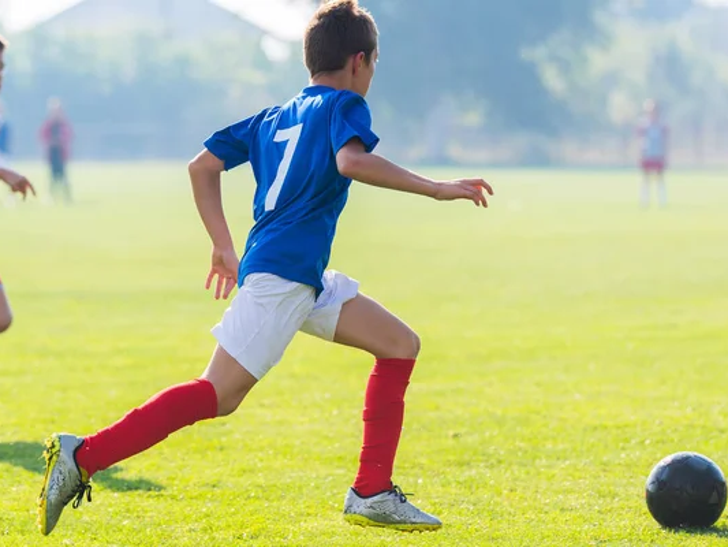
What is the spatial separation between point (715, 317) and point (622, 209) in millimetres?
35461

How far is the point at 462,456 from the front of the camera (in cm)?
1339

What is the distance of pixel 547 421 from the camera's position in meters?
14.9

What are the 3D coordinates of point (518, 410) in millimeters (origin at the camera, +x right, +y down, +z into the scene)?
(888, 790, 15559)

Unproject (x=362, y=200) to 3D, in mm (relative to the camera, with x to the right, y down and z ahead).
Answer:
(-39, -2093, 77438)

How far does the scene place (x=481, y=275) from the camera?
31756 mm

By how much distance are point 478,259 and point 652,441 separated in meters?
22.4

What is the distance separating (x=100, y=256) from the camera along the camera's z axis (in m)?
38.6

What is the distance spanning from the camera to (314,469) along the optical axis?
12819 mm

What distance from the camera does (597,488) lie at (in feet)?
38.9

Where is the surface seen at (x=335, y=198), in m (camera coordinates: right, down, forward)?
(-0.11, -0.28, 10.09)

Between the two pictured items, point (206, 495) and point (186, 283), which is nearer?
point (206, 495)

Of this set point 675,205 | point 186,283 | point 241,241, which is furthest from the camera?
point 675,205

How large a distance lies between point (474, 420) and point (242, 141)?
482cm

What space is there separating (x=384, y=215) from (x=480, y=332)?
37.4 meters

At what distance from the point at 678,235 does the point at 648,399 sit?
26.8 metres

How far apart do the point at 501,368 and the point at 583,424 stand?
376cm

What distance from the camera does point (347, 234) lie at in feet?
153

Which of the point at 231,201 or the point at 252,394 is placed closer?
the point at 252,394

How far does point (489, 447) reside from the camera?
13714 millimetres

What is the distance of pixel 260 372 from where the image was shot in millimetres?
9944

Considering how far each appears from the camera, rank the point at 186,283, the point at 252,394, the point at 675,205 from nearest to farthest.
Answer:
the point at 252,394 < the point at 186,283 < the point at 675,205

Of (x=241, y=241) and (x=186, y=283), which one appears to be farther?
(x=241, y=241)
